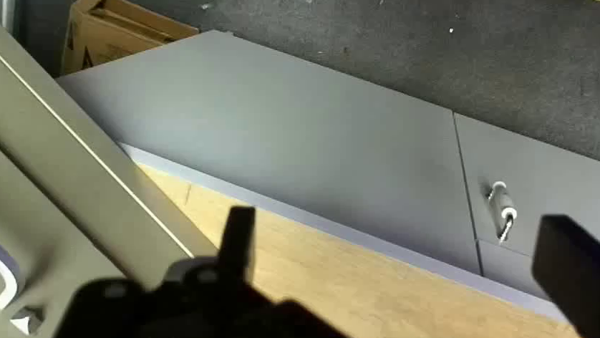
From where the picture was taken, the surface at (381,326) is about 0.55 m away.
The distance from the surface at (555,109) to the surface at (552,72) is 0.09 m.
The z-distance from the camera to the surface at (552,72) is 1.25 m.
The camera sees the surface at (525,5) at a depth of 1.22 m.
Comparing how far the surface at (557,239) and the surface at (555,109) are from the camera, the nearer is the surface at (557,239).
From the lens, the surface at (597,136) is about 1.28 m away.
